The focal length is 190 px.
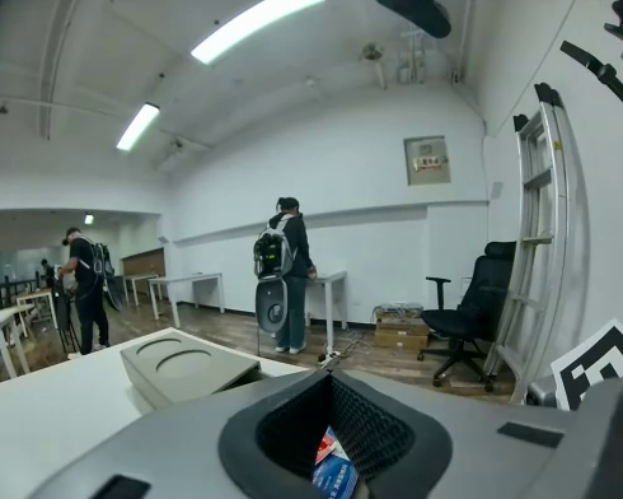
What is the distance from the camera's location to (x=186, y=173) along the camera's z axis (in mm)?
3540

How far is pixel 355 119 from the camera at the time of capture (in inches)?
84.01

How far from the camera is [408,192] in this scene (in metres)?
1.906

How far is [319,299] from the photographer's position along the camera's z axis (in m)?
2.465

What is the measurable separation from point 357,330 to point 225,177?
306.8cm

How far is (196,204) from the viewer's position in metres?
3.377

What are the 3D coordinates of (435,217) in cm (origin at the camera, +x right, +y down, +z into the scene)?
(128.7, -37.2, 180.0)

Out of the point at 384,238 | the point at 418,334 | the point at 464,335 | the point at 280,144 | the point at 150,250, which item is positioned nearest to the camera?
the point at 464,335

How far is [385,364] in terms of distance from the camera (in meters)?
1.405

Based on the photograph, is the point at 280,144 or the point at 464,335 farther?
the point at 280,144

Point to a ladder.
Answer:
(547, 233)

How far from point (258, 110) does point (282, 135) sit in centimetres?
59.9

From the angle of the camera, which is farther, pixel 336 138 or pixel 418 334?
pixel 336 138

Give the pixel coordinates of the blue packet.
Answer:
(336, 469)

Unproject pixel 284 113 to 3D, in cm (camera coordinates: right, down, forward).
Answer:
(-41.4, -196.4, 254.9)

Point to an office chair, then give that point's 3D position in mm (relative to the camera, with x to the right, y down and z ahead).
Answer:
(469, 323), at (1093, 488, 1017)

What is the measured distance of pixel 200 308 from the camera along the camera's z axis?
11.381 ft

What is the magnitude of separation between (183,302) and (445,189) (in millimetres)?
5095

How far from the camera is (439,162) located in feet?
5.769

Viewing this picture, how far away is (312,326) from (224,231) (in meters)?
2.100
